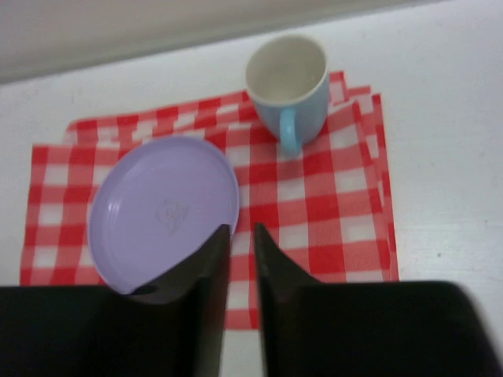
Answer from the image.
Forward distance along the approach axis, fingertips to the lilac plate at column 171, row 190? Answer in centimeters. No need to be exact. Format: JSON
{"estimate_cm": 17}
What is the separation between the fingertips and the mug at column 287, row 71? Answer in centimeters. No need to be exact. Format: JSON
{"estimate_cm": 23}
Exercise: find the lateral displacement from the fingertips to the lilac plate at column 171, row 190. Answer in centimeters. No need to be exact. Format: JSON Positive means right.
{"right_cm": -10}
